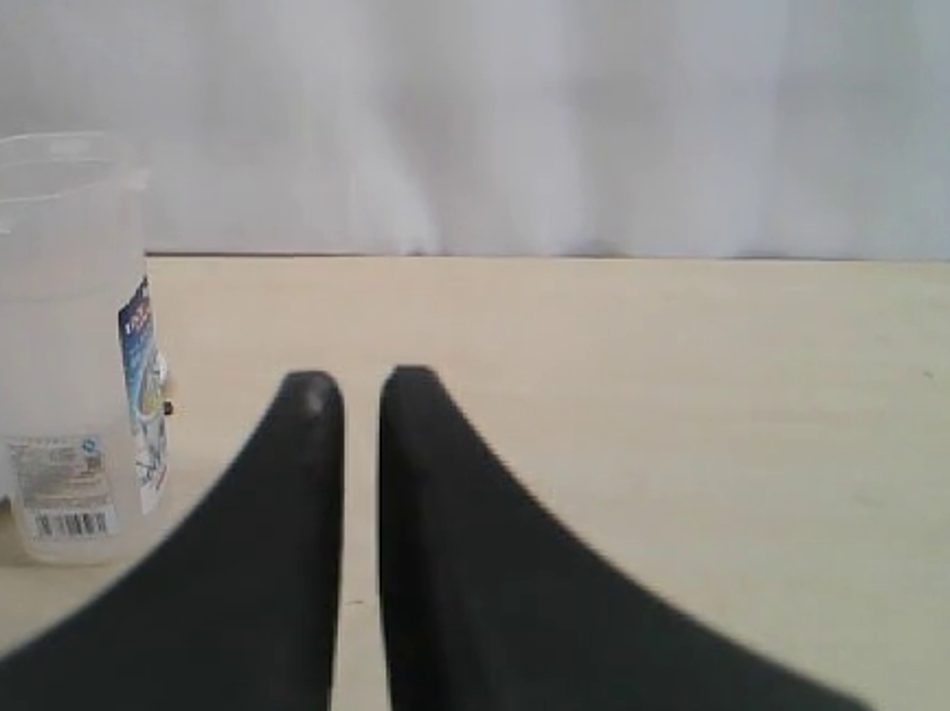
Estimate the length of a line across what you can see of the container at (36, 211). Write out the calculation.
Real size ~ 17.5 cm
Edges: (32, 137), (69, 563)
Size in pixels = sqrt((69 - 32)**2 + (563 - 137)**2) = 428 px
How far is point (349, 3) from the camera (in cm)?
66.2
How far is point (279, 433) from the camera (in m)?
0.099
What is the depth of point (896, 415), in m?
0.508
